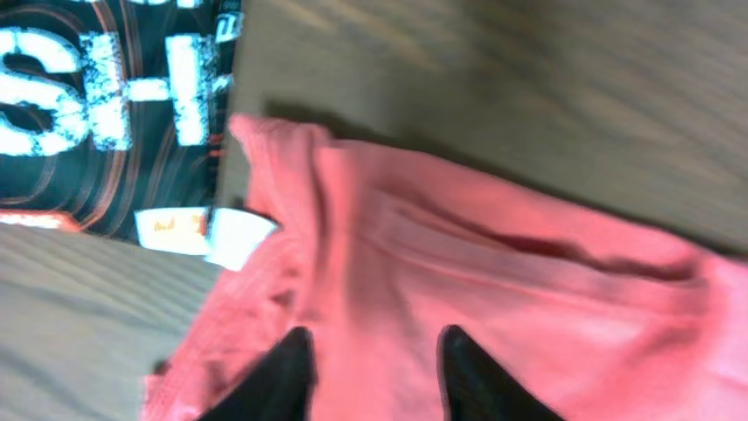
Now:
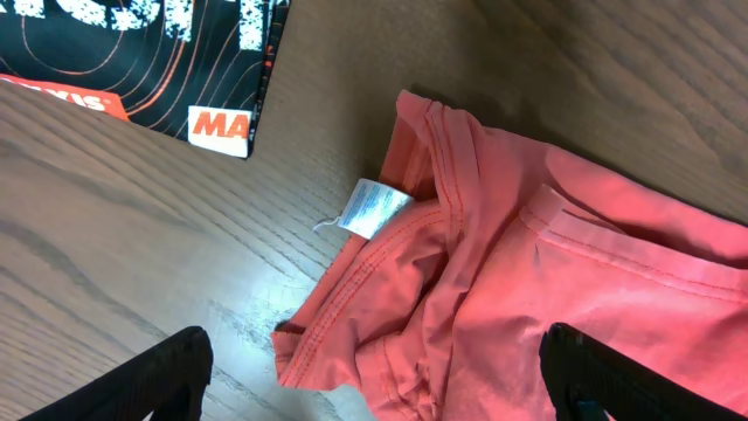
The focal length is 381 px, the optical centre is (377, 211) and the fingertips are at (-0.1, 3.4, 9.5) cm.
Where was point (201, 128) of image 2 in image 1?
[155, 231]
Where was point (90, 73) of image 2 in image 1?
[34, 196]
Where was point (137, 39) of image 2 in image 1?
[71, 159]
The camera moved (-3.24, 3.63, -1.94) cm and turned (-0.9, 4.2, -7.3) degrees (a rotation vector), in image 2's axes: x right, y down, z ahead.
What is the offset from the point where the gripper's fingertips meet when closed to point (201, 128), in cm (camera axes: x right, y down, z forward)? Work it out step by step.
Match in image 1: (155, 231)
Lens distortion: small
Without the rotation = (155, 231) rotated by (0.9, -4.2, 7.3) degrees = (116, 194)
Parallax in x = 116 - 201 = -85 px
Pixels from centre = 116 - 377 = -261 px
Depth = (focal length · move right - pixels from centre · move ahead) / parallax = (381 · (-3.24) - (-261) · (-1.94)) / (-85) = (-1234.44 - 506.34) / (-85) = -1740.78 / (-85) = 20.5 cm
Right of the camera = (x - centre x) · depth / focal length = (201 - 377) · 20.5 / 381 = -9.5 cm
Down from the camera = (y - centre y) · depth / focal length = (128 - 211) · 20.5 / 381 = -4.5 cm
Offset = (right, down, depth) - fingertips = (-9.5, -4.5, 20.5) - (-0.1, 3.4, 9.5) = (-9.4, -7.9, 11.0) cm
Between the fingers? no
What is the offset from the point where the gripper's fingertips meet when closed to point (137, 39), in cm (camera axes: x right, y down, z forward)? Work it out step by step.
Match in image 1: (71, 159)
Lens distortion: small
Without the rotation = (71, 159) rotated by (0.9, -4.2, 7.3) degrees = (31, 106)
Parallax in x = 31 - 137 = -106 px
Pixels from centre = 31 - 377 = -346 px
Depth = (focal length · move right - pixels from centre · move ahead) / parallax = (381 · (-3.24) - (-346) · (-1.94)) / (-106) = (-1234.44 - 671.24) / (-106) = -1905.68 / (-106) = 18.0 cm
Right of the camera ≈ -11.5 cm
Down from the camera ≈ -8.2 cm
Offset = (right, down, depth) - fingertips = (-11.5, -8.2, 18.0) - (-0.1, 3.4, 9.5) = (-11.4, -11.6, 8.5) cm
Between the fingers? no
